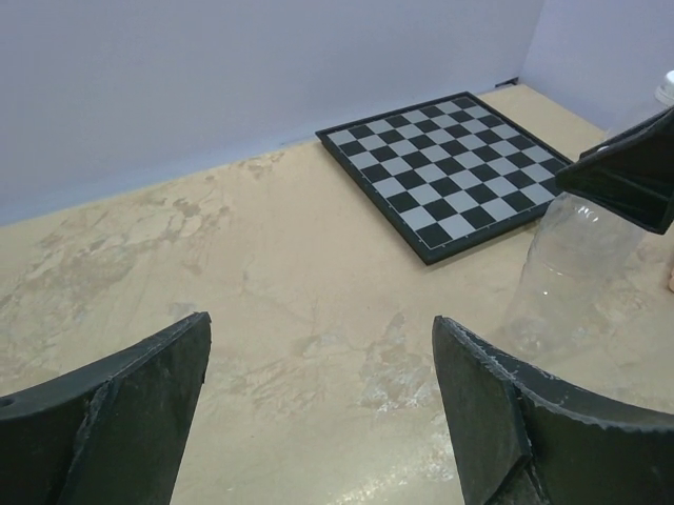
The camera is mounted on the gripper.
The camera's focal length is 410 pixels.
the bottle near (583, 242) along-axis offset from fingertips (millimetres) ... 133
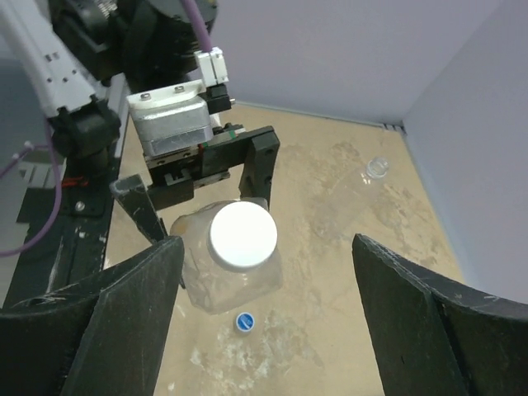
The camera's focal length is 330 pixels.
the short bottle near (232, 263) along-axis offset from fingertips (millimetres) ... 6
